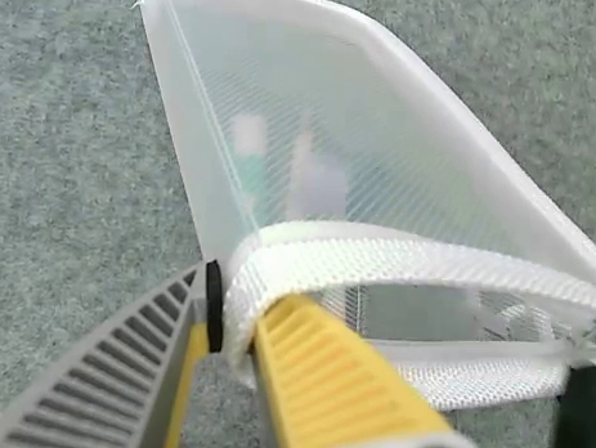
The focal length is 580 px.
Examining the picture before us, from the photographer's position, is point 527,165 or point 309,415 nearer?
point 309,415

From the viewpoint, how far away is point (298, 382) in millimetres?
100

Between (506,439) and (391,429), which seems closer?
(391,429)

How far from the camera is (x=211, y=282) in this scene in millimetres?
129

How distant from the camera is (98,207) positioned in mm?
288

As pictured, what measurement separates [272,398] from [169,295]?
0.105 feet

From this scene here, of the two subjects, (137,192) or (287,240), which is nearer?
(287,240)

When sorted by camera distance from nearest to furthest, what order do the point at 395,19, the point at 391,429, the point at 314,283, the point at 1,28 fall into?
the point at 391,429
the point at 314,283
the point at 1,28
the point at 395,19

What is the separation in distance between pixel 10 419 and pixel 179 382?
1.17 inches

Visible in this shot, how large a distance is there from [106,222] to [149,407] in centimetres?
21.6

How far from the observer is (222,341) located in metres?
0.125

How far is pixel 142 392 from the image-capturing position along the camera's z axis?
0.302 feet

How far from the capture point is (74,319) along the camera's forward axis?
285 mm

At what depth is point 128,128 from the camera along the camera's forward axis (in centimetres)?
29.3

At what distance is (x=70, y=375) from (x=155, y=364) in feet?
0.045

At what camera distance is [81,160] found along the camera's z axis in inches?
11.23

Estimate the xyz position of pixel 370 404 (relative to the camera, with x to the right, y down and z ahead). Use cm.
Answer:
(1.1, 2.7, 9.2)

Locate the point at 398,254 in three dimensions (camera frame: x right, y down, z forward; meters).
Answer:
(0.022, 0.007, 0.134)

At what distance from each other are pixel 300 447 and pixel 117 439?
26 millimetres

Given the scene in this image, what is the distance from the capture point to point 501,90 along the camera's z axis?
0.363m

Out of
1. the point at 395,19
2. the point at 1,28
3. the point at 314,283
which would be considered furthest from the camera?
the point at 395,19

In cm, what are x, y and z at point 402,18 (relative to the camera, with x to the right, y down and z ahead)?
(6.1, -12.0, 34.3)

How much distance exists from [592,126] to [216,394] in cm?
28.2
